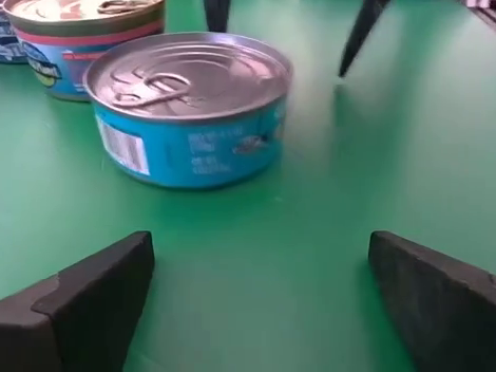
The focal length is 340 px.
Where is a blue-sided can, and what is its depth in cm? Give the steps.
Location: (188, 106)
Opposite edges: (94, 110), (284, 110)
Apparent span = 284 - 94 = 190 px
True span ≈ 7.3 cm
Depth = focal length × true span / apparent span = 340 × 7.3 / 190 = 13.1 cm
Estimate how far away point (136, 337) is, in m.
0.096
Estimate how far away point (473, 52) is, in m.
0.255
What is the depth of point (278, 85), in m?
0.134
